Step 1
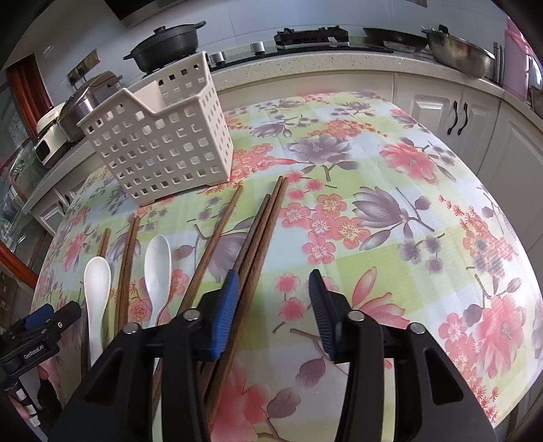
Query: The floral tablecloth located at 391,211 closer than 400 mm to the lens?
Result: Yes
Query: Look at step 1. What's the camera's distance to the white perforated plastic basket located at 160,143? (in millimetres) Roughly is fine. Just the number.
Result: 182
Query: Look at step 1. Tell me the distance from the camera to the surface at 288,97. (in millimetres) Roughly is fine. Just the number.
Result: 394
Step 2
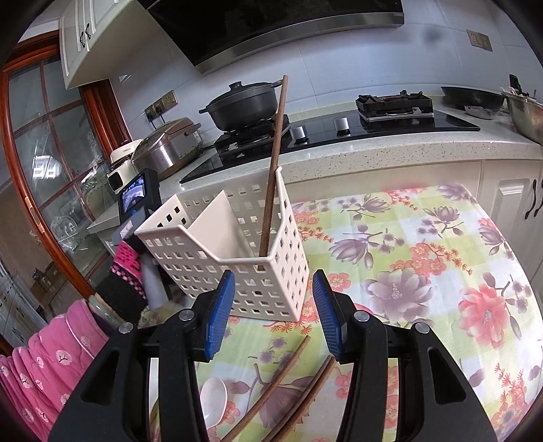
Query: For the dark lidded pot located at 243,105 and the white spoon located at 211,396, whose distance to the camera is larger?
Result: dark lidded pot
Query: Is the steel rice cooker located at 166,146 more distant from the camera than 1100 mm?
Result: No
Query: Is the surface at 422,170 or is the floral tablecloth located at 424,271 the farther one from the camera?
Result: surface at 422,170
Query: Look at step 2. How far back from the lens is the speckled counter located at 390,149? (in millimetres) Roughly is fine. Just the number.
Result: 300
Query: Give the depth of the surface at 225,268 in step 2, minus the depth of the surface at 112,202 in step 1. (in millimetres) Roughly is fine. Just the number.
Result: -109
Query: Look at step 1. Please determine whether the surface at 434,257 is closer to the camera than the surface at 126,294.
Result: Yes
